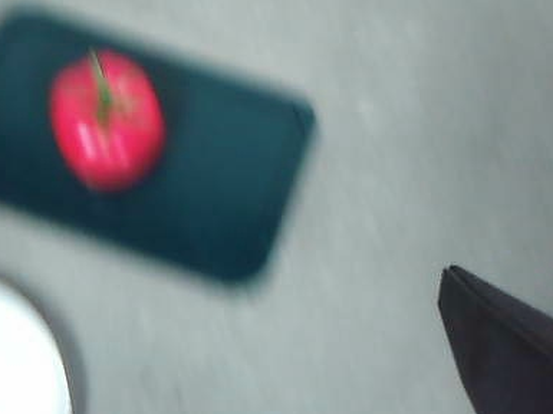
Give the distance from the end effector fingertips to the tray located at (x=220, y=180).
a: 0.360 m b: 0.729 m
a: 0.360 m
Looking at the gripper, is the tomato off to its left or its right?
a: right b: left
b: left
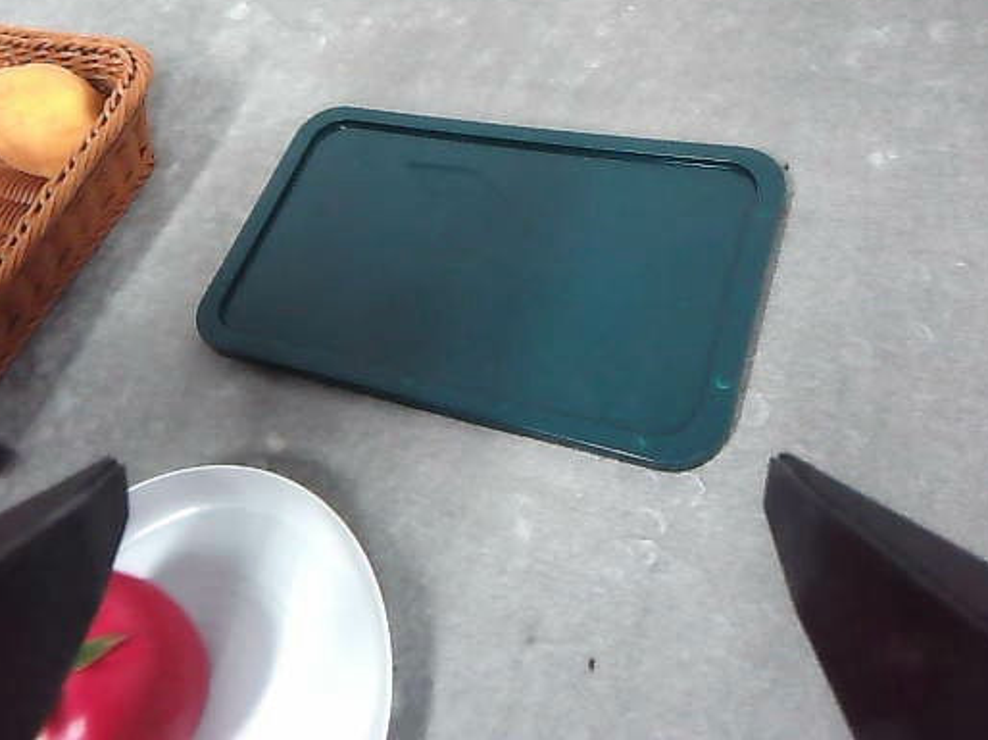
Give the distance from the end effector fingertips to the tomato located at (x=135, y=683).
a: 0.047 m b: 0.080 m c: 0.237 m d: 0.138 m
c: 0.237 m
